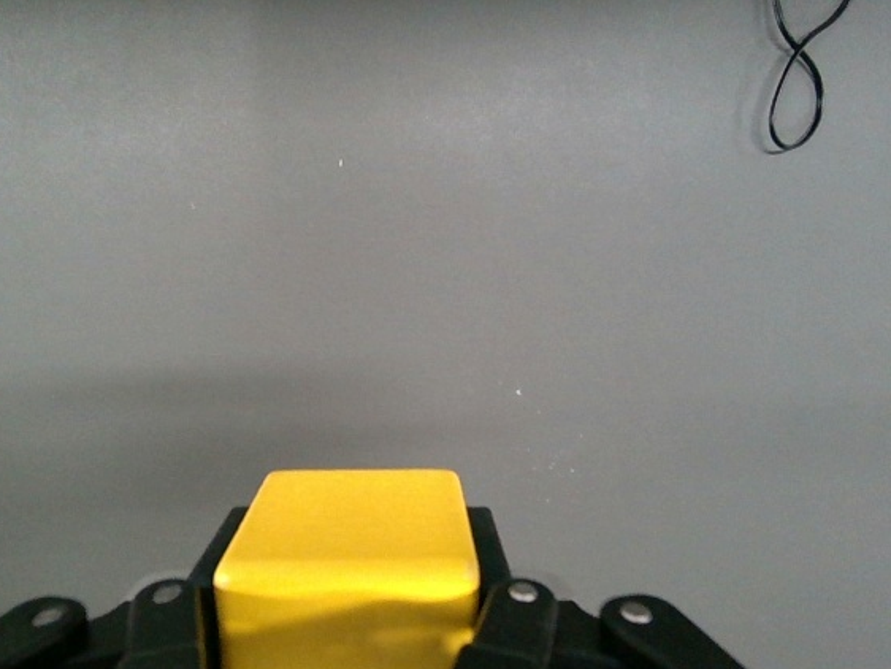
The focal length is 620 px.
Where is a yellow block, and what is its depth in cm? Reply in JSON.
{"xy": [346, 574], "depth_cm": 11.5}
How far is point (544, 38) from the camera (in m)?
0.453
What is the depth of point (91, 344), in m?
0.506
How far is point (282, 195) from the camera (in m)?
0.479
